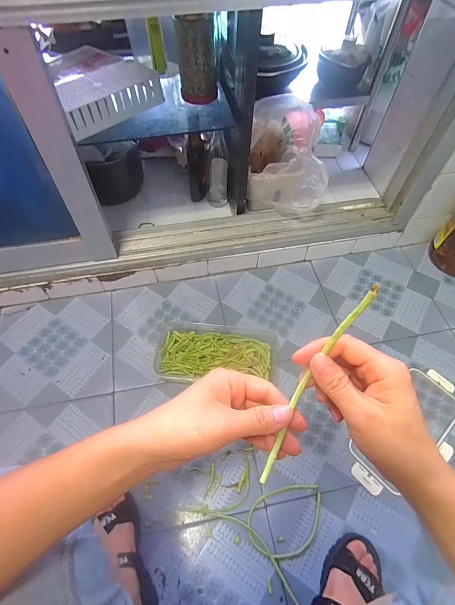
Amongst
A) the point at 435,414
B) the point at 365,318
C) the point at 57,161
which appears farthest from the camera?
the point at 365,318

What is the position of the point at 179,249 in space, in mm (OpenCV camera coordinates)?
(-131, -142, 877)

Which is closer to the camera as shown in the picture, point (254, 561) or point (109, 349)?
point (254, 561)

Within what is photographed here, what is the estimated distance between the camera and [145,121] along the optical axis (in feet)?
2.381

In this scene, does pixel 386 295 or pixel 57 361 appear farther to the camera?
pixel 386 295

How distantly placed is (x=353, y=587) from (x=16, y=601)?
52.6cm

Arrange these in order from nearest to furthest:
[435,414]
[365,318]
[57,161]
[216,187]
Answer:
[57,161]
[435,414]
[365,318]
[216,187]

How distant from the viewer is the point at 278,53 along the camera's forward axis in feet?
3.090

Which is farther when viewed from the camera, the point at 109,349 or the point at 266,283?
the point at 266,283

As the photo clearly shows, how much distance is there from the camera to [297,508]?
0.663m

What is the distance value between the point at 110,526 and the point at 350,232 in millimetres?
896

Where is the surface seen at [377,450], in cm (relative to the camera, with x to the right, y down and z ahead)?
(10.4, 10.3, 22.5)

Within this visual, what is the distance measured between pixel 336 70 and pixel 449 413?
3.406 feet

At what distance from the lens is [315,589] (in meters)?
0.594

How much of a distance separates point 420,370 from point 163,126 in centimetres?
84.7

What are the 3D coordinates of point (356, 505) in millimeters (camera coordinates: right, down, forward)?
(265, 421, 668)

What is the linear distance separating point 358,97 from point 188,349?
97.9cm

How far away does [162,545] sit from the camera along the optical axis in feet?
2.053

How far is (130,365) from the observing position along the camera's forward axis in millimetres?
813

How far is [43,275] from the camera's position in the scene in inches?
33.00

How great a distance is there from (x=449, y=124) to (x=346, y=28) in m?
0.605

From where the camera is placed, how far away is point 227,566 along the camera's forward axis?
0.614 m

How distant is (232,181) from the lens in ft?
3.027
